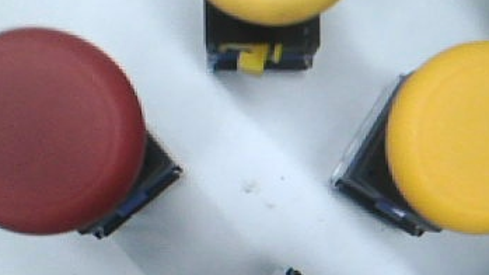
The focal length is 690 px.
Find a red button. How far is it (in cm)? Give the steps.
Pixel: (39, 133)
Edges: (38, 28), (38, 233)
Apparent size = 233 − 28 = 205 px
Actual size ≈ 3.8 cm
Distance = focal length × actual size / apparent size = 690 × 3.8 / 205 = 12.8 cm
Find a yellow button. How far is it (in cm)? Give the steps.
Pixel: (481, 126)
Edges: (481, 42), (481, 232)
Apparent size = 232 − 42 = 190 px
Actual size ≈ 3.7 cm
Distance = focal length × actual size / apparent size = 690 × 3.7 / 190 = 13.4 cm
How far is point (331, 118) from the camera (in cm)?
20.9
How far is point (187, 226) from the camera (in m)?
0.206
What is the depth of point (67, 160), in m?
0.128
